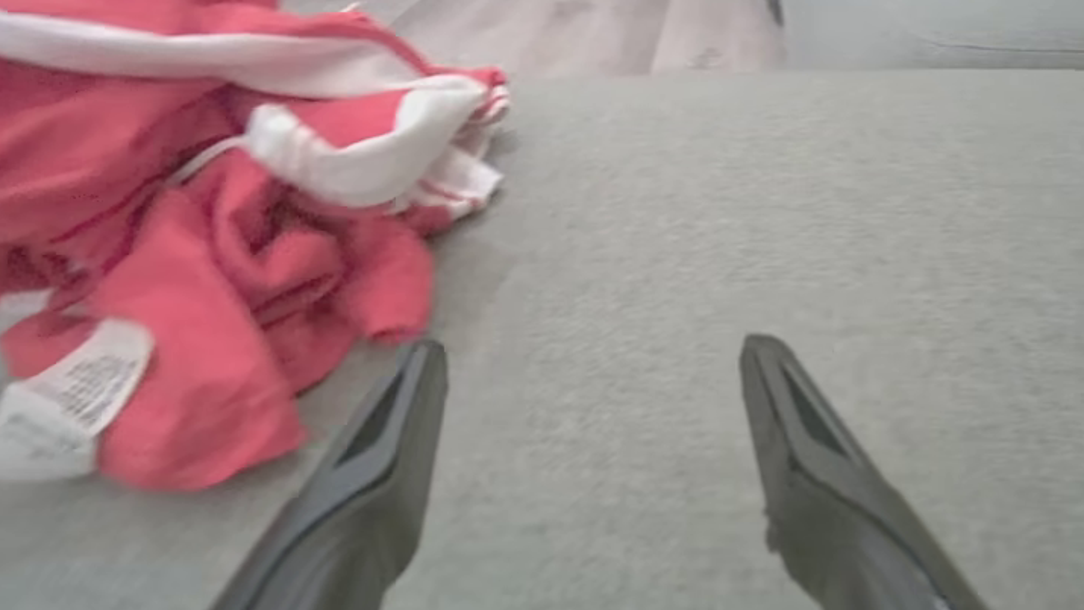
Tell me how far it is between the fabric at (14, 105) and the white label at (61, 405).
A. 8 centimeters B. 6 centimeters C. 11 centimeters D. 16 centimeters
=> A.
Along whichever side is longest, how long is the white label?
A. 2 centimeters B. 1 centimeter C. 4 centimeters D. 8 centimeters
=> C.
